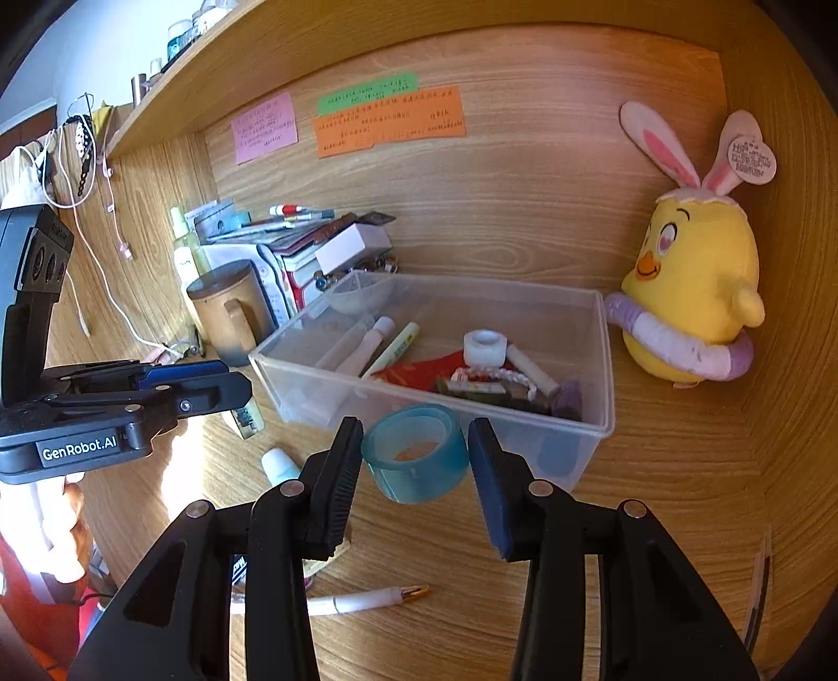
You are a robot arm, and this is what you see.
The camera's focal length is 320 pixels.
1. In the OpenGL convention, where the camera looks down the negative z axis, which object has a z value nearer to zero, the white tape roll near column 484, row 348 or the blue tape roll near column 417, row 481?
The blue tape roll.
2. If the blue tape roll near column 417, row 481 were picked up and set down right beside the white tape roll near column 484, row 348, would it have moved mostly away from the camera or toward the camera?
Away from the camera.
